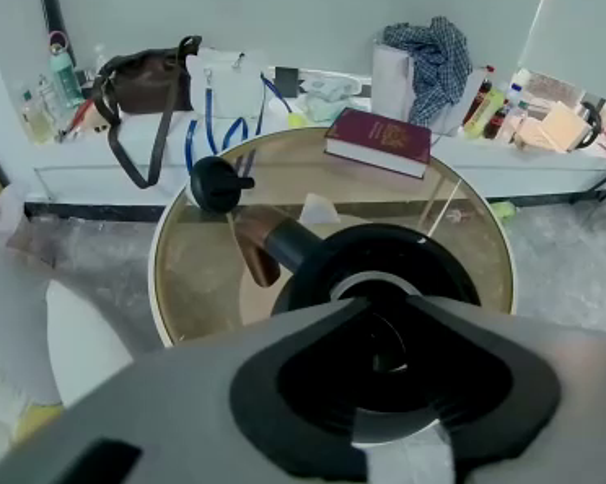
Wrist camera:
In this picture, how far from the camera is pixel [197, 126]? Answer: Around 66.1 cm.
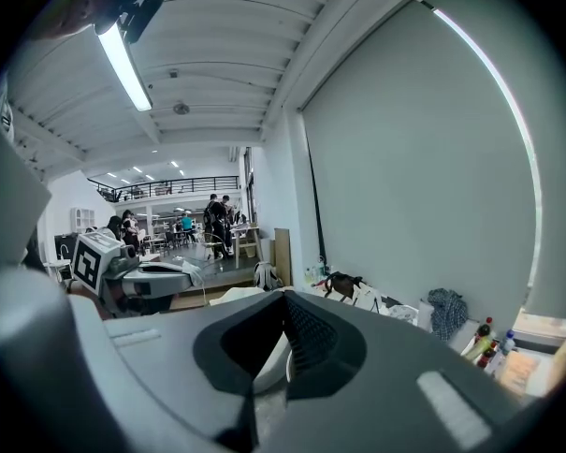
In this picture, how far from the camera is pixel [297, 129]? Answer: Around 158.9 cm.
